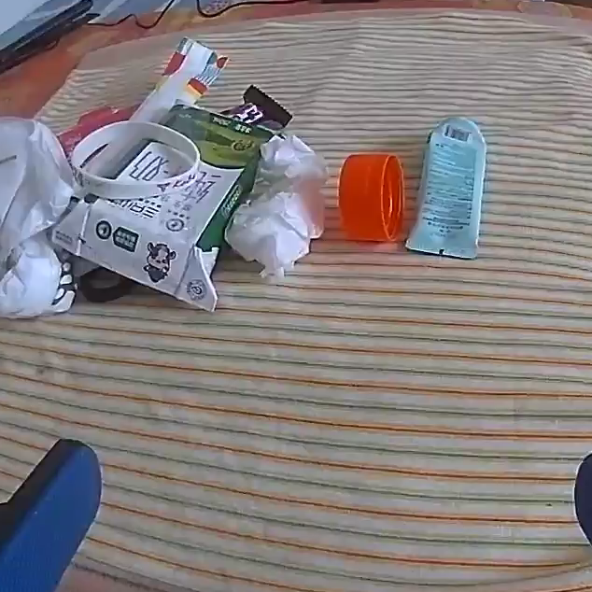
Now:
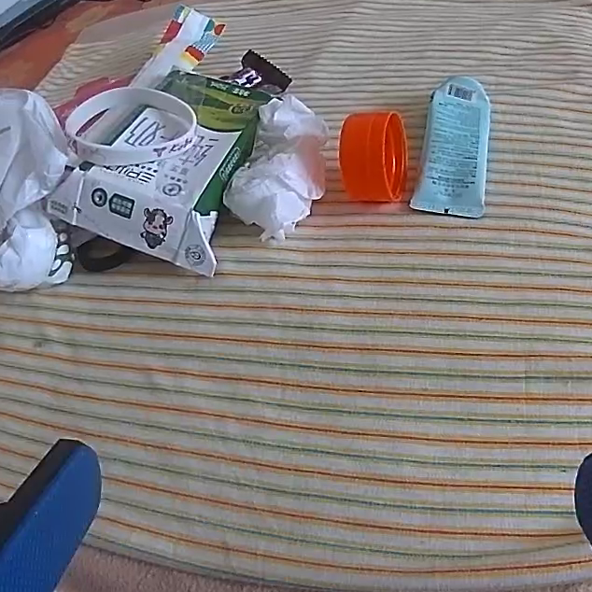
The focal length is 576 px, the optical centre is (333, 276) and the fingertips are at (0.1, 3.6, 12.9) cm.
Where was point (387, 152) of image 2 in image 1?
[385, 193]
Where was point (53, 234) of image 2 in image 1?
[57, 264]
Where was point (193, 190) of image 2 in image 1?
[196, 227]
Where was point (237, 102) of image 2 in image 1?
[239, 138]
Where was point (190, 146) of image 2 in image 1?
[193, 182]
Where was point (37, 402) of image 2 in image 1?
[39, 429]
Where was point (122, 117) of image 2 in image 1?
[126, 150]
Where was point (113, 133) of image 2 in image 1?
[117, 167]
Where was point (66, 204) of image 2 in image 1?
[71, 235]
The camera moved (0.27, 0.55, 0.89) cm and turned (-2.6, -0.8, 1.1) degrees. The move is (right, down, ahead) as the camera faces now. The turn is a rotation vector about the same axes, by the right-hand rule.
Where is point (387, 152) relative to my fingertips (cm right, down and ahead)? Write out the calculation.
In image 1: (385, 193)
Lens distortion: too large to triangulate
Estimated depth ≈ 29.4 cm
Right of the camera ≈ 2.8 cm
Down from the camera ≈ -6.5 cm
Offset = (right, down, depth) - fingertips = (2.8, -6.5, 29.4) - (0.1, 3.6, 12.9) = (2.7, -10.1, 16.5) cm
Between the fingers? no
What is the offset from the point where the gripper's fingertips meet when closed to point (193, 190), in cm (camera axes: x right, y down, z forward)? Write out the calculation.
In image 1: (196, 227)
Lens distortion: too large to triangulate
Estimated depth ≈ 27.7 cm
Right of the camera ≈ -6.9 cm
Down from the camera ≈ -4.3 cm
Offset = (right, down, depth) - fingertips = (-6.9, -4.3, 27.7) - (0.1, 3.6, 12.9) = (-7.0, -7.9, 14.8) cm
Between the fingers? no
